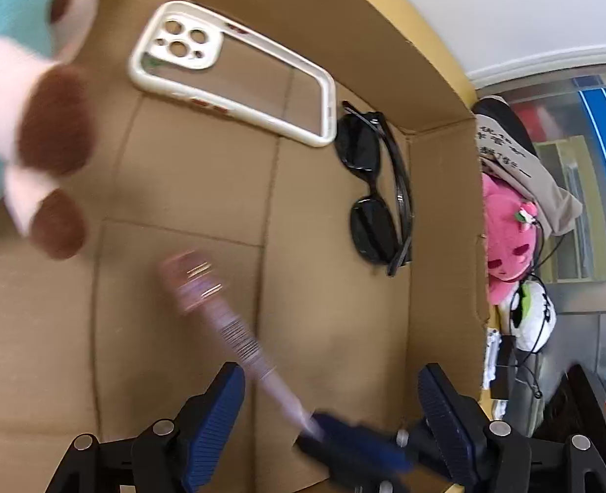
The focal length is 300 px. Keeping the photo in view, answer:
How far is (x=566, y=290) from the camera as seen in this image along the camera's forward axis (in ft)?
1.74

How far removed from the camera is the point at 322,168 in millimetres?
213

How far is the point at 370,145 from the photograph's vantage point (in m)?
0.24

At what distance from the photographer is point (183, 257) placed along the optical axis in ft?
0.45

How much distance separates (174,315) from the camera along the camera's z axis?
5.23 inches

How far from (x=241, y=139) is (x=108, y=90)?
8.6 cm

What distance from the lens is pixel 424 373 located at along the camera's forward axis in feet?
0.32

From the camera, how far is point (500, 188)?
1.440 feet

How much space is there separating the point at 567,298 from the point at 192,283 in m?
0.81

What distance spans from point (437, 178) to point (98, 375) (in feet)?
1.02

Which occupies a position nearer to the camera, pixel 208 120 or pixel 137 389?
pixel 137 389

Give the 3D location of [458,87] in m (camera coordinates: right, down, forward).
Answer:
(0.348, -0.390, 0.574)

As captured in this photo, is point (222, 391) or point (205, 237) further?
point (205, 237)

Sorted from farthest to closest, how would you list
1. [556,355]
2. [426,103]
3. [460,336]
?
[556,355] → [426,103] → [460,336]

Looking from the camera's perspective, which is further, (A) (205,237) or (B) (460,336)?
(B) (460,336)

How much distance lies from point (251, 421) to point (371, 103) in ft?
0.92

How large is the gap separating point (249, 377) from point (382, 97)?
0.26m

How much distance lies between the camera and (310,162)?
206 millimetres

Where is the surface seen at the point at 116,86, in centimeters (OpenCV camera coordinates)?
(-9.9, -8.7, 12.0)

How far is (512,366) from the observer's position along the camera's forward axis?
0.45 metres

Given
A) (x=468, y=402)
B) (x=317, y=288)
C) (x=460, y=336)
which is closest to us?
(x=468, y=402)

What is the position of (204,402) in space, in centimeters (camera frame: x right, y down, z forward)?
(-3.3, 4.8, 8.3)
